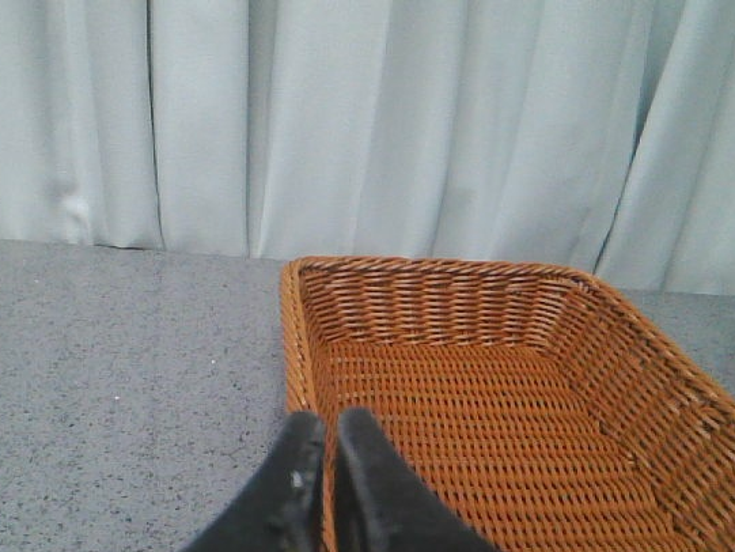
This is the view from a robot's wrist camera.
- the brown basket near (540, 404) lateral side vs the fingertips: Right
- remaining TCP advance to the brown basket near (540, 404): 11.4 inches
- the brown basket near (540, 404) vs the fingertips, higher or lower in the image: Higher
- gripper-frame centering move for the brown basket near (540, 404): Right 5.6 inches, down 5.8 inches
